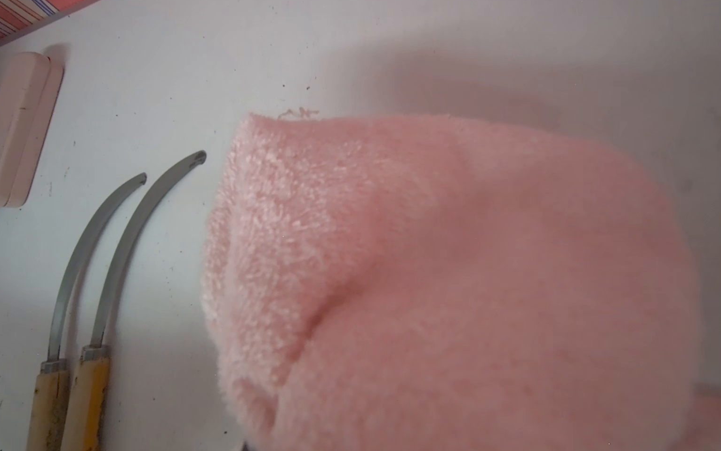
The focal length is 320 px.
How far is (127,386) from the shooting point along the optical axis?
8.56 inches

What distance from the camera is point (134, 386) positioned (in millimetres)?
215

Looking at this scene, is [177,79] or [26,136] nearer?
[177,79]

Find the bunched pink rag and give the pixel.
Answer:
(461,292)

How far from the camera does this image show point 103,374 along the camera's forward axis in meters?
0.216

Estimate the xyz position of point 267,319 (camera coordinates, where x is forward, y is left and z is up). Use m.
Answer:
(0.069, 0.021, -0.019)

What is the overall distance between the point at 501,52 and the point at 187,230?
223mm

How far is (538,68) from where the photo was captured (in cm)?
16.3

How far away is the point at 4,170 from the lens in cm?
27.7

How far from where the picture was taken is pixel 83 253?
0.243m

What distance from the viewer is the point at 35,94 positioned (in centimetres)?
28.8

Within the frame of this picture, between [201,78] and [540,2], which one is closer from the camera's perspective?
[540,2]

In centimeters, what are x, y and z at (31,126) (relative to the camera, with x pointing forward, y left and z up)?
(29.0, 36.2, 10.1)

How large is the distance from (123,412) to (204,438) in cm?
8.1

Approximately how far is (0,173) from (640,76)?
51.2 centimetres

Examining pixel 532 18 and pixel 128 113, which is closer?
pixel 532 18

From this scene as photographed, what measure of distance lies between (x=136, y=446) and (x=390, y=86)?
0.928 ft

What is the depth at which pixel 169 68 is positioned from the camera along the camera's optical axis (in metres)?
0.251
